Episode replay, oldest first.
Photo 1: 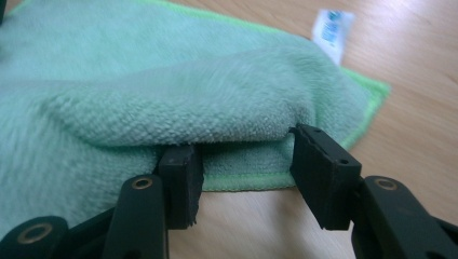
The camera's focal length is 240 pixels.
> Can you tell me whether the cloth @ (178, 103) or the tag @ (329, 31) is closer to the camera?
The cloth.
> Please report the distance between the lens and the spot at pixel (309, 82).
106 millimetres.
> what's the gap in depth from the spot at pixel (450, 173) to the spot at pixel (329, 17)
55 millimetres.
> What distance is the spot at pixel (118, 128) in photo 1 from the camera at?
83 millimetres.
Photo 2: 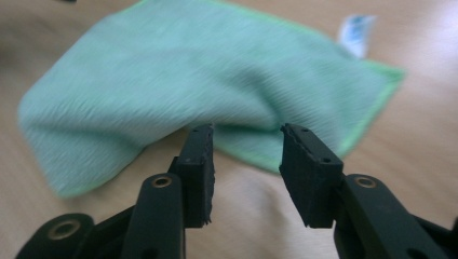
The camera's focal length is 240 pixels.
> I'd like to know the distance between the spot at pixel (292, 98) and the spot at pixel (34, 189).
169 millimetres.
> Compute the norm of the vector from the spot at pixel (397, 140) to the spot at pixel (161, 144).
150 millimetres.
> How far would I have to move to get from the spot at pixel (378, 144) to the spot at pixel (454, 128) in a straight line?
52 millimetres.
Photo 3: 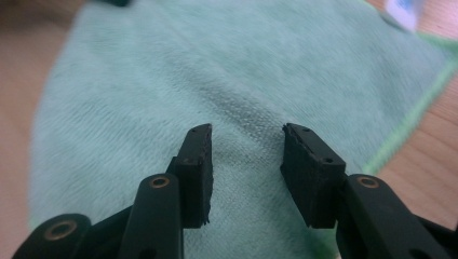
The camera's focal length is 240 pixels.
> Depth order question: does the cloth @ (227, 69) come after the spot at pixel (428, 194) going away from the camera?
Yes.
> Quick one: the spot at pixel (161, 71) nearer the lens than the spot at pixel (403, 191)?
No.
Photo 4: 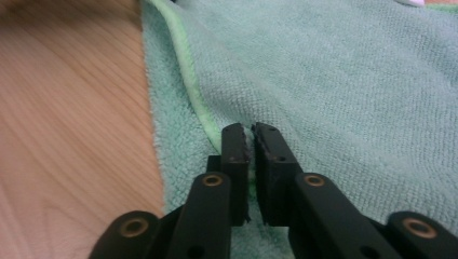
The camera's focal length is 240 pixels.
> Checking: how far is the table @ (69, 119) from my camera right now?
138 millimetres.
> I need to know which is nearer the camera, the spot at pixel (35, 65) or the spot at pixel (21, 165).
The spot at pixel (21, 165).
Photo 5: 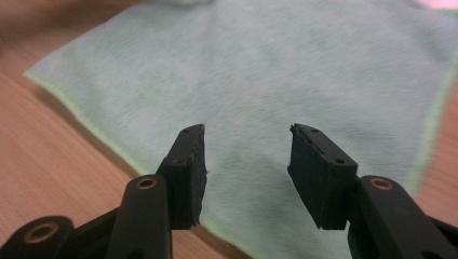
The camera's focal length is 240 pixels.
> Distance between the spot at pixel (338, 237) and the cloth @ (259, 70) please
112 millimetres.
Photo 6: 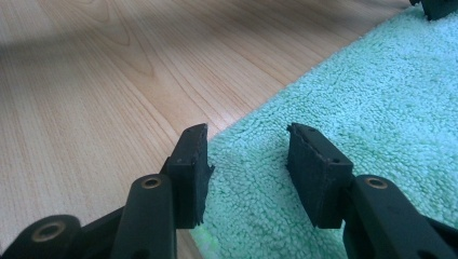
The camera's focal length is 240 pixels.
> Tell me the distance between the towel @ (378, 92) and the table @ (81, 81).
176 millimetres.
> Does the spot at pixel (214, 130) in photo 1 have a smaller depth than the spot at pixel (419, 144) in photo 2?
Yes.
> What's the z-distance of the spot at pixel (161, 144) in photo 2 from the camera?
155 millimetres.
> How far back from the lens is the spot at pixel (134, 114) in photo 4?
138 millimetres.
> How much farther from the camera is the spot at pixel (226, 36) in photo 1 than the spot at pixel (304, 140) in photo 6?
70 millimetres.
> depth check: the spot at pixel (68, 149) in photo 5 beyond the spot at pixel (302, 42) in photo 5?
No.
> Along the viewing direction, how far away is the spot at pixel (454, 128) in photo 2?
150 millimetres.
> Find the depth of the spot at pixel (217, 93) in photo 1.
96 millimetres.
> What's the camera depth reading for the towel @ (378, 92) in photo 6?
118 millimetres.
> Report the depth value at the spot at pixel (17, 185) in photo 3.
119 millimetres.
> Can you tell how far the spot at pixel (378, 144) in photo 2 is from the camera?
146 millimetres.
